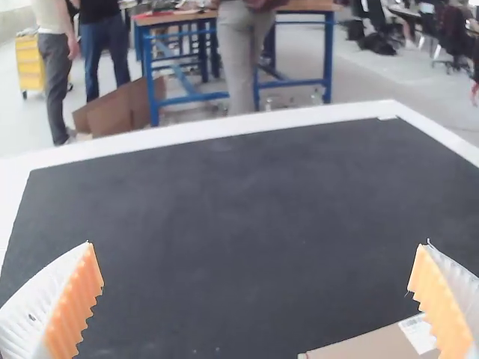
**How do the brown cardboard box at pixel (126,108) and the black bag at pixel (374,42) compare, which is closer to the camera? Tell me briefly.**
the brown cardboard box

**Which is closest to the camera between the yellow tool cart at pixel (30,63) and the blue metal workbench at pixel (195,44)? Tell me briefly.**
The yellow tool cart, I think.

